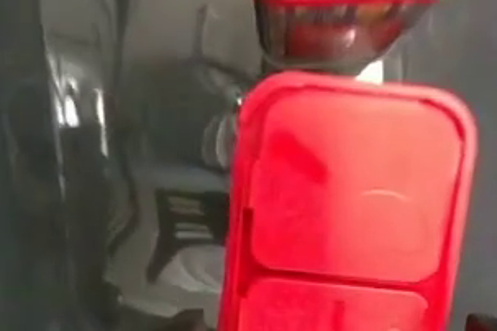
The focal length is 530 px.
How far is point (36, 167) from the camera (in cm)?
19.5
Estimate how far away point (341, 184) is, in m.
0.10
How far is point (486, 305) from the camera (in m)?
0.20
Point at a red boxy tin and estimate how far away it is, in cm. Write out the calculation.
Location: (356, 149)
Opposite edges: (229, 224), (457, 251)
Span in the image = √((457 - 229)² + (251 - 224)²) = 230 px
Actual span ≈ 4.6 cm
Distance = focal length · actual span / span in the image = 530 · 4.6 / 230 = 10.6 cm
